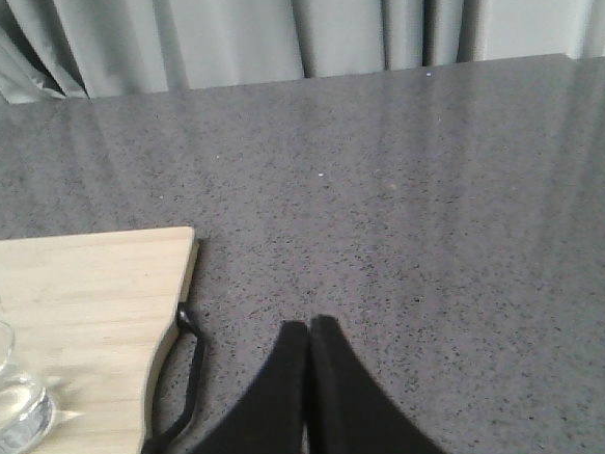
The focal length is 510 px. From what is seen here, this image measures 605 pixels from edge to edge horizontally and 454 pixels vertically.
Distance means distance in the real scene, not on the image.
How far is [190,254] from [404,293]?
6.42 inches

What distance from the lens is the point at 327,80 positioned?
670 millimetres

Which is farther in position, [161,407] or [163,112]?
[163,112]

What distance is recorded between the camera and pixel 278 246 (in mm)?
413

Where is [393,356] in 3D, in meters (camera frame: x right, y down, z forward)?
(0.057, 0.081, 0.320)

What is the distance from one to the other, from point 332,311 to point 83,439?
0.546 feet

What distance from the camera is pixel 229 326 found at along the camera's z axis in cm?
35.1

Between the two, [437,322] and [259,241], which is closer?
[437,322]

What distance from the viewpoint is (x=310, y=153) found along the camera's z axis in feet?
1.728

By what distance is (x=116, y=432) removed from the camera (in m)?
0.278

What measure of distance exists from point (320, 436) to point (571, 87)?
621mm

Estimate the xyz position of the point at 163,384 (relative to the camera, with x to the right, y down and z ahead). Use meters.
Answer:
(-0.086, 0.097, 0.320)

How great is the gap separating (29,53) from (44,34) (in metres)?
0.038

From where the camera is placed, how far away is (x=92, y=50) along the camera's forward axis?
2.141 ft

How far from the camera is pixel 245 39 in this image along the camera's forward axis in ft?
2.148

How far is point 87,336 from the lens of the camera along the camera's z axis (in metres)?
0.334

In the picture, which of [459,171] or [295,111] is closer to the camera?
[459,171]

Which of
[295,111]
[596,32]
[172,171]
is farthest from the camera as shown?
[596,32]

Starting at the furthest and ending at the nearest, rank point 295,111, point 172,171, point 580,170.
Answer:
point 295,111 > point 172,171 > point 580,170

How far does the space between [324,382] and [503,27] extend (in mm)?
683

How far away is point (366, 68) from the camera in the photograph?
680 mm

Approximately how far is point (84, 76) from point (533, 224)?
0.574 metres

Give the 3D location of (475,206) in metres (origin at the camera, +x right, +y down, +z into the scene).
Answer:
(0.148, -0.018, 0.432)
